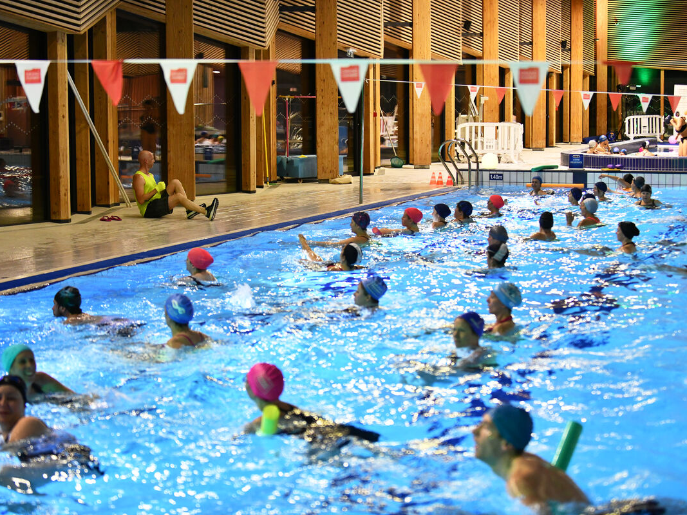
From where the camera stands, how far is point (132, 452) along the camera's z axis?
4475 mm

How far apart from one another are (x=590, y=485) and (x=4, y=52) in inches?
371

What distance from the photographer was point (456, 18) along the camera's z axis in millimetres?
27497

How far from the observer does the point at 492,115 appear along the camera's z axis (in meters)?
29.2

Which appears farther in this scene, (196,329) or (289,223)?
(289,223)

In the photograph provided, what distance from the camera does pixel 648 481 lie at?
4158 millimetres

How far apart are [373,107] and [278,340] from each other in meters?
15.7

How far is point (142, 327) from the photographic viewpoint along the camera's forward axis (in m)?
6.72

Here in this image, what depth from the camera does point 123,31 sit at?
13069 millimetres

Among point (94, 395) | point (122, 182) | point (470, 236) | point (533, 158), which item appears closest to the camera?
point (94, 395)

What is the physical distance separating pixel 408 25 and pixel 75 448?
21.3 m

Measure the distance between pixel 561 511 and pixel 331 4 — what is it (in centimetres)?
1604

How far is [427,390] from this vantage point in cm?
541

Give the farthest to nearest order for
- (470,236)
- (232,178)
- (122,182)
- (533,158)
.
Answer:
(533,158)
(232,178)
(122,182)
(470,236)

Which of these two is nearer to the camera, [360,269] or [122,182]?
[360,269]

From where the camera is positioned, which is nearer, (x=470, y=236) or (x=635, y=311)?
(x=635, y=311)

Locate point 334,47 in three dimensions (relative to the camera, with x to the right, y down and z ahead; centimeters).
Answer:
(-20, -463, 1794)

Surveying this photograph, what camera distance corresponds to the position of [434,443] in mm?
4569

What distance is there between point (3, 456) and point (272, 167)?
14687 mm

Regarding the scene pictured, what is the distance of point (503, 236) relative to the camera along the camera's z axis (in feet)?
30.6

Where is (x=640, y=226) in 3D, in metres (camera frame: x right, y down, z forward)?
(4.49, -0.46, 12.41)

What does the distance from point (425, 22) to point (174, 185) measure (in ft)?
45.5

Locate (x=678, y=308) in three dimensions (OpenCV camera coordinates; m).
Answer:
(2.99, 0.46, 7.33)
